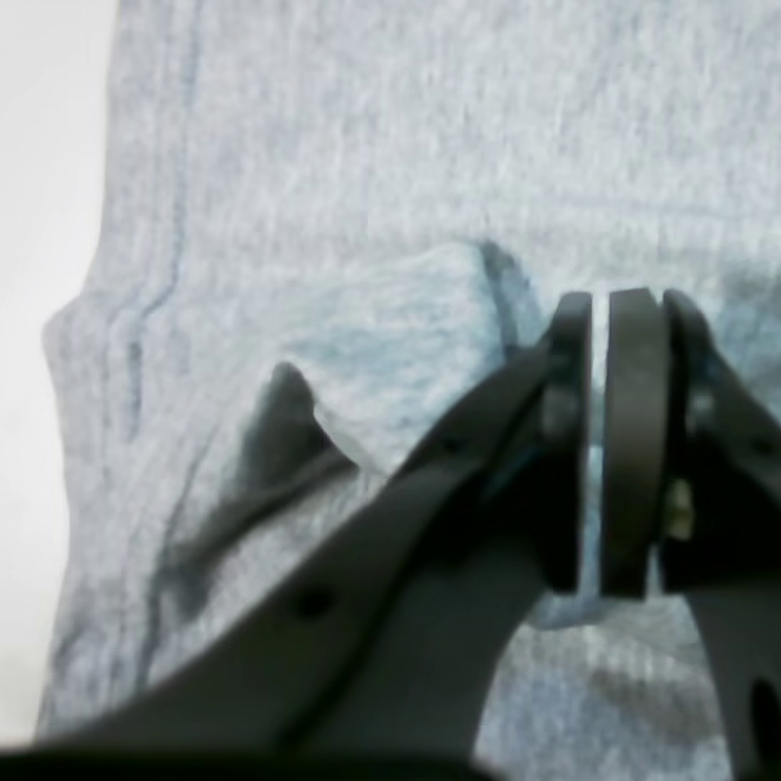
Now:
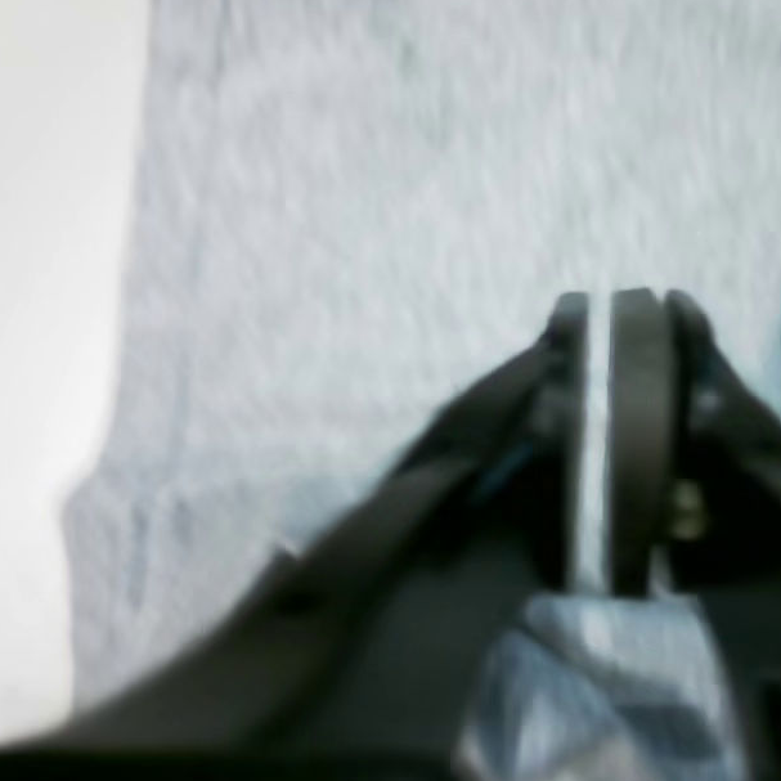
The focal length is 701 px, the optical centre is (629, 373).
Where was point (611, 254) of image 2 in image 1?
[666, 71]
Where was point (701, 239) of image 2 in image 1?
[766, 59]
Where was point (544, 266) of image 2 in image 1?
[589, 84]
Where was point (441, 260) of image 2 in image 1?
[470, 78]
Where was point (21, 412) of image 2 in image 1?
[4, 243]
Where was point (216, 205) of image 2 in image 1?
[217, 12]
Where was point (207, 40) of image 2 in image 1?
out of view
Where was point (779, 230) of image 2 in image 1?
out of view
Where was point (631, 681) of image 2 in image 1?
hidden
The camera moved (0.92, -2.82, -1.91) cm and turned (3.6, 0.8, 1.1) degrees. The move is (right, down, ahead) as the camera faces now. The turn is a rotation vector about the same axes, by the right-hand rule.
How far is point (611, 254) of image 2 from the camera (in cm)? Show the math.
In image 1: (666, 71)
Lens distortion: small
Corrected for the turn = (666, 71) rotated by (-3.6, -0.8, -1.1) degrees = (650, 122)
Parallax in y = 122 − 254 = -132 px
Pixels from centre = 122 − 373 = -251 px
Depth = (focal length × move down − pixels from centre × move ahead) ÷ parallax = (701 × (-2.82) − (-251) × (-1.91)) ÷ (-132) = (-1976.82 − 479.41) ÷ (-132) = -2456.23 ÷ (-132) = 18.6 cm
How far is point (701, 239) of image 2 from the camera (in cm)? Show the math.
In image 1: (766, 59)
Lens distortion: small
Corrected for the turn = (766, 59) rotated by (-3.6, -0.8, -1.1) degrees = (747, 109)
Parallax in y = 109 − 239 = -130 px
Pixels from centre = 109 − 373 = -264 px
Depth = (focal length × move down − pixels from centre × move ahead) ÷ parallax = (701 × (-2.82) − (-264) × (-1.91)) ÷ (-130) = (-1976.82 − 504.24) ÷ (-130) = -2481.06 ÷ (-130) = 19.1 cm
